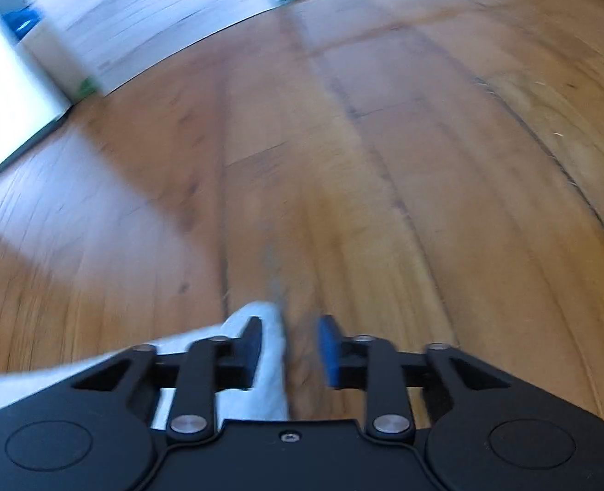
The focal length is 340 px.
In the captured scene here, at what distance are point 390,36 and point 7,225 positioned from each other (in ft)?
2.459

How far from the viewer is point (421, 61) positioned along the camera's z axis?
306 millimetres

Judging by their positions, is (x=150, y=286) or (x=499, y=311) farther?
(x=150, y=286)

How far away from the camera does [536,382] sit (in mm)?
133

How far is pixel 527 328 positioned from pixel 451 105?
0.197 meters

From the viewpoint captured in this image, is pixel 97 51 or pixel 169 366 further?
pixel 97 51

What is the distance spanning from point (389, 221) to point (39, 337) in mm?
360

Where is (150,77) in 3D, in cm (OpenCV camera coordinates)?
(-29.7, -33.5, 57.3)

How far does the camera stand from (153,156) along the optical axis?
37.5 centimetres

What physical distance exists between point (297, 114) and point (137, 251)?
0.200 m

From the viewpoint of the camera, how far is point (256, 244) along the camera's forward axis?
0.800 feet

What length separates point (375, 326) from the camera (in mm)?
182

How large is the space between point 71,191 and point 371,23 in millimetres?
500

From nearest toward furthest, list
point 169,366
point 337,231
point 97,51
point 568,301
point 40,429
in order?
point 40,429 < point 169,366 < point 568,301 < point 337,231 < point 97,51

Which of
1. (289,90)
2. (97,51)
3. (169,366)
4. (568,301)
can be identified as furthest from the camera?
(97,51)

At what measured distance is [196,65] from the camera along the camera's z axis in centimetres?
51.0

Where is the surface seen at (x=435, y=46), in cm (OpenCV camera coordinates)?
(15.2, -22.2, 31.6)

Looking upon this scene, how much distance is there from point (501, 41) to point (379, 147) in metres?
0.233

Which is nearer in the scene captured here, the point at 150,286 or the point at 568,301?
the point at 568,301

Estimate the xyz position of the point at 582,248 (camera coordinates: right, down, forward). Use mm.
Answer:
(173, 2, 158)

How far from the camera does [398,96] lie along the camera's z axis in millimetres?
284

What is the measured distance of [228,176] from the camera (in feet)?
0.977

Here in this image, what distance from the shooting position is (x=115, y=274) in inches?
11.14
